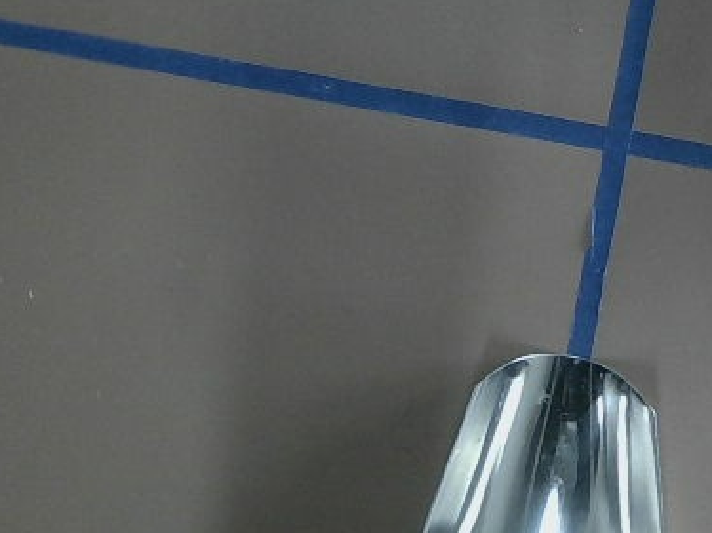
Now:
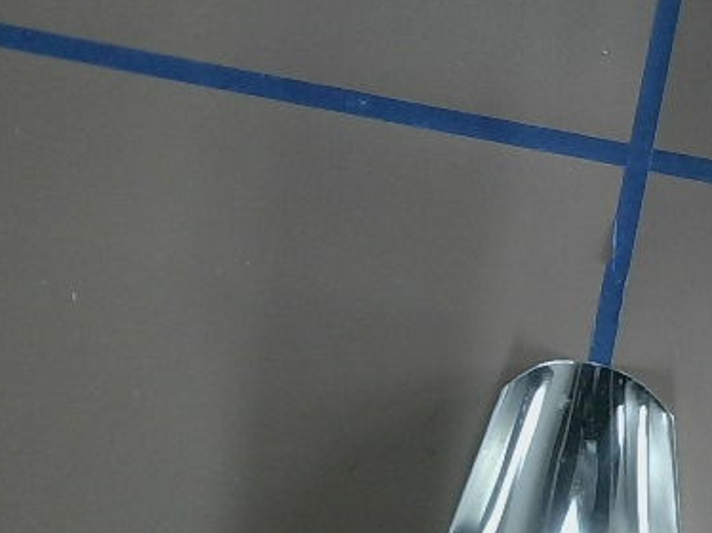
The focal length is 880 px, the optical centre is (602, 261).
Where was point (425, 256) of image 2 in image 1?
[396, 246]
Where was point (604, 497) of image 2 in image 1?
[584, 495]
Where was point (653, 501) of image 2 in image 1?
[635, 498]
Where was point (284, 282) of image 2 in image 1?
[250, 276]
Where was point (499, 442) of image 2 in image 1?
[474, 440]
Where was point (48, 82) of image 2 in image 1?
[0, 71]
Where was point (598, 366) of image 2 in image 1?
[577, 359]
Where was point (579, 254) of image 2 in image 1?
[556, 242]
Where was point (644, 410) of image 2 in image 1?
[624, 404]
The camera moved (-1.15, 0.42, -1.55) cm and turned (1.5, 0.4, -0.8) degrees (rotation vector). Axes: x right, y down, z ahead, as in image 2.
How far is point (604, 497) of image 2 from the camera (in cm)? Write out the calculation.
Same point in image 1: (584, 495)
Lens distortion: small
Corrected for the turn = (584, 495) rotated by (-1.5, -0.4, 0.8) degrees = (574, 520)
Shift in x = 574 − 604 = -30 px
Pixels from centre = 574 − 602 = -28 px
Depth = (focal length × move right − pixels from centre × move ahead) / shift = (880 × (-1.15) − (-28) × (-1.55)) / (-30) = (-1012 − 43.4) / (-30) = -1055.4 / (-30) = 35.2 cm
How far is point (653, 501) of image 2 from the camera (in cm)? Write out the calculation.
Same point in image 1: (635, 498)
Lens distortion: small
Corrected for the turn = (635, 498) rotated by (-1.5, -0.4, 0.8) degrees = (626, 523)
Shift in x = 626 − 653 = -27 px
Pixels from centre = 626 − 602 = 24 px
Depth = (focal length × move right − pixels from centre × move ahead) / shift = (880 × (-1.15) − 24 × (-1.55)) / (-27) = (-1012 − (-37.2)) / (-27) = -974.8 / (-27) = 36.1 cm
